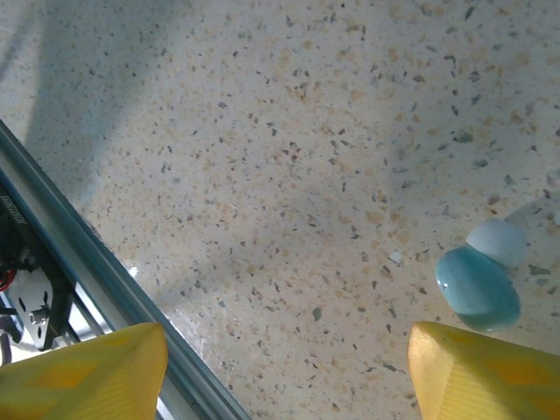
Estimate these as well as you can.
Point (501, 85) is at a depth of 3.3 in.
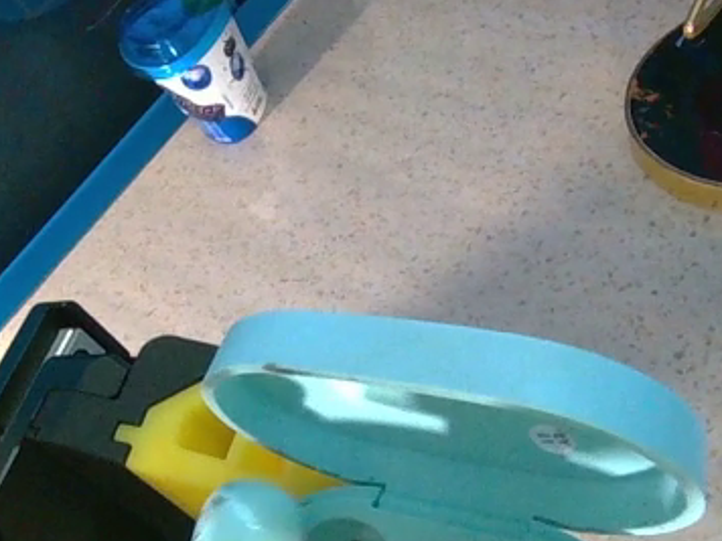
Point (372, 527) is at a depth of 4.2 in.
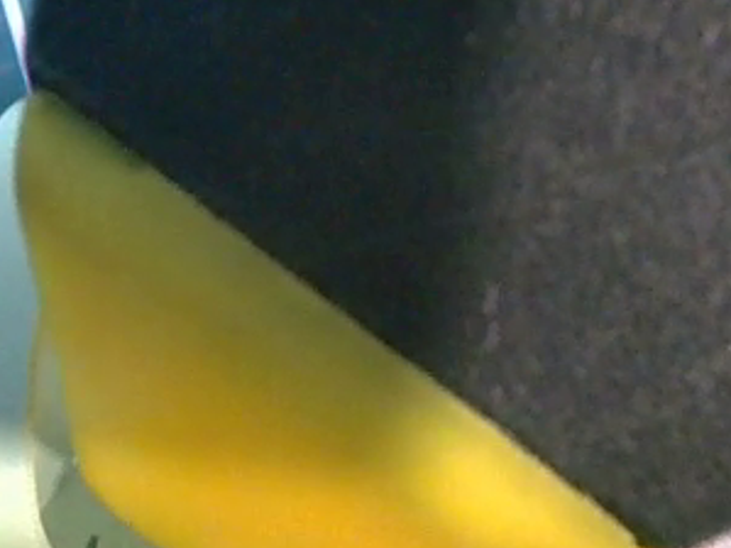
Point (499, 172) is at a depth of 1.5 in.
